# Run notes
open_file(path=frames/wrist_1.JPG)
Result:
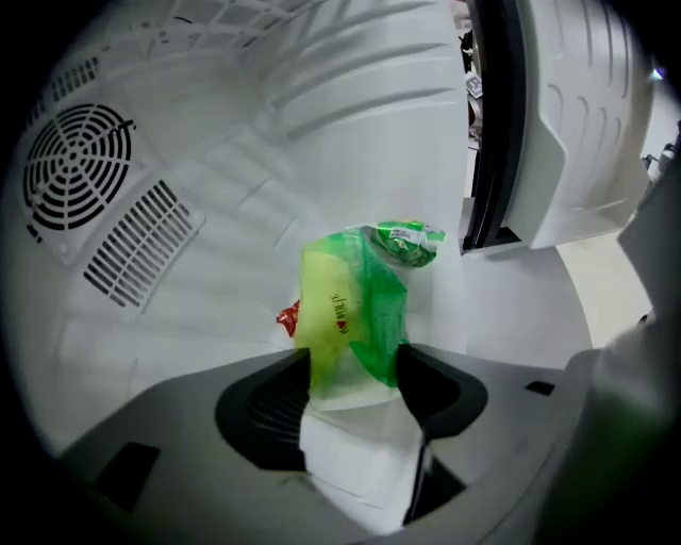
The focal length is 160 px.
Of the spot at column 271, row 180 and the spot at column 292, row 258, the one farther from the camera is the spot at column 292, row 258.
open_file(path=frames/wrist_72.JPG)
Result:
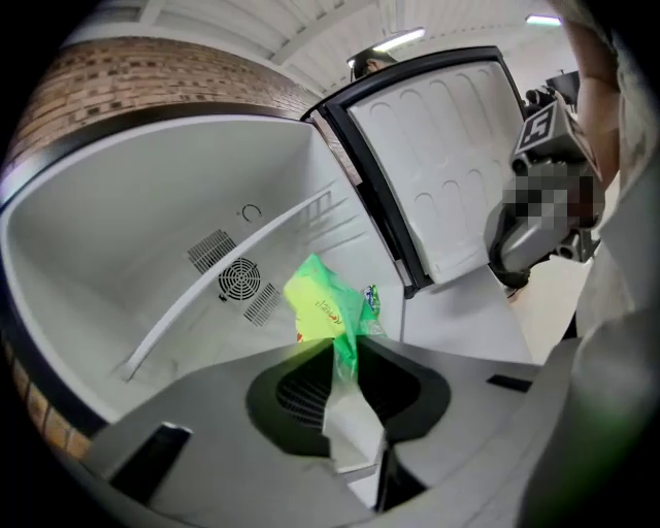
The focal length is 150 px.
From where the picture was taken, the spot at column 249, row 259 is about 282mm away.
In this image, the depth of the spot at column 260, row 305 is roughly 282mm.
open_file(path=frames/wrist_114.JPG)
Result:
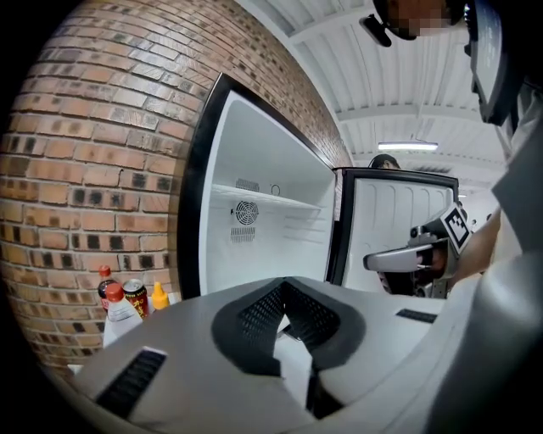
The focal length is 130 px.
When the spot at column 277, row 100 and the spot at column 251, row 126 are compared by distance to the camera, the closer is the spot at column 251, row 126.
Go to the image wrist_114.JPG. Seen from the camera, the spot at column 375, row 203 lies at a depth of 329mm.
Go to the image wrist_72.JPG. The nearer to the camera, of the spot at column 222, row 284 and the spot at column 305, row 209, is the spot at column 222, row 284.
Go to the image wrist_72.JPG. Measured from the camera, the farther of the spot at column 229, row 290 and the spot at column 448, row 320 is the spot at column 448, row 320.
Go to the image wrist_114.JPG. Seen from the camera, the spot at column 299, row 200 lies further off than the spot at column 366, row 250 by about 133mm.
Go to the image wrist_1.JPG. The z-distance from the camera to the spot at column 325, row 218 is 221mm.
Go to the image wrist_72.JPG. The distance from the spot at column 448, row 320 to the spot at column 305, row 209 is 385mm.
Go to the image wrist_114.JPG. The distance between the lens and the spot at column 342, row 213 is 369mm.
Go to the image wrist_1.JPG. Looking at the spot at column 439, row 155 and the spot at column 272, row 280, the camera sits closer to the spot at column 439, row 155.
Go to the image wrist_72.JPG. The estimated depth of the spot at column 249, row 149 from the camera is 165mm.
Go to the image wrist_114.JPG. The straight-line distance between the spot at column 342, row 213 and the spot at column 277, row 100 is 750mm.
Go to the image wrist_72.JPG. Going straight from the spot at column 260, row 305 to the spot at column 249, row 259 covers 95mm.
